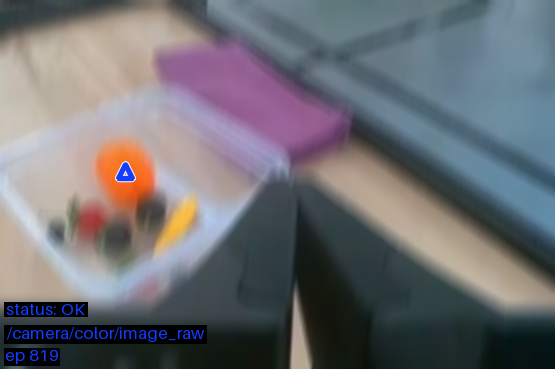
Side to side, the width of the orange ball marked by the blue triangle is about 4.3 centimetres.
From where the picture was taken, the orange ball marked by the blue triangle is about 41.1 centimetres away.
